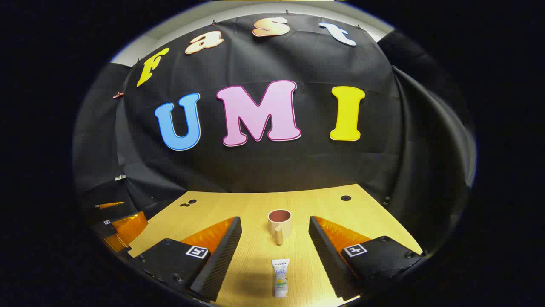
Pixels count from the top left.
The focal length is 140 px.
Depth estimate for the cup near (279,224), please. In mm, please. Depth: 363 mm.
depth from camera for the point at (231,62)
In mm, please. The depth is 467 mm.
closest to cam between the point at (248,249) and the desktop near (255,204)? Should be the point at (248,249).
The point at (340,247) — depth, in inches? Around 3.0 in.
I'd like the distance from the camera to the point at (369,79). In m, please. Somewhere near 0.454 m.
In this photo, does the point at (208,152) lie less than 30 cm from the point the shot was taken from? No
